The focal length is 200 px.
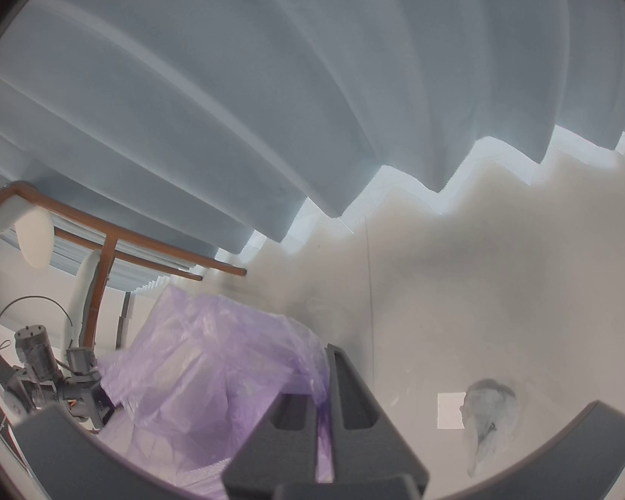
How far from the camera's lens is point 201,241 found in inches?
22.97

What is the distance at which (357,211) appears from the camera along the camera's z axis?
0.44 meters

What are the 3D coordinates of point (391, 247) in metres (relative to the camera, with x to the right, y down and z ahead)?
(0.152, -0.005, 0.364)

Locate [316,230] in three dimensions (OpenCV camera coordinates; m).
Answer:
(0.010, -0.051, 0.499)

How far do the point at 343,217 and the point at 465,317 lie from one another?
32.7cm

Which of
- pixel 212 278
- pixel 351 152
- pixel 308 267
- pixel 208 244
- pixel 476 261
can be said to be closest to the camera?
pixel 476 261

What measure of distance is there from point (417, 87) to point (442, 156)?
124 millimetres

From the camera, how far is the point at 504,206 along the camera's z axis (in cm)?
24.7

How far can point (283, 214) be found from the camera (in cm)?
47.8

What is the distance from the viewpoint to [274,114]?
9.02 inches

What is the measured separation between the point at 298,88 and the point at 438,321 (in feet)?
1.32

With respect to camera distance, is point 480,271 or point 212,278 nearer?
point 480,271

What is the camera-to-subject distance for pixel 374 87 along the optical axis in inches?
7.92

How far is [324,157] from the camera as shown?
0.31 m

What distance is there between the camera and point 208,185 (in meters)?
0.34

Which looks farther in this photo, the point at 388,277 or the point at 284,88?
the point at 388,277

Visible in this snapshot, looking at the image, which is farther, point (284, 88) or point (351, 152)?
point (351, 152)

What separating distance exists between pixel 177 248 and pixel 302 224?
1.131ft

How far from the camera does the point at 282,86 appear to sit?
0.21 meters

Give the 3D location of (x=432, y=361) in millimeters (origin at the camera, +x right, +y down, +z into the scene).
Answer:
(187, 175, 250)

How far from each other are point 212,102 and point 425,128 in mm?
259

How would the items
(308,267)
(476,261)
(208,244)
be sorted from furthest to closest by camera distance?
(208,244), (308,267), (476,261)

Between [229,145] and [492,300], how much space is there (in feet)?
1.68
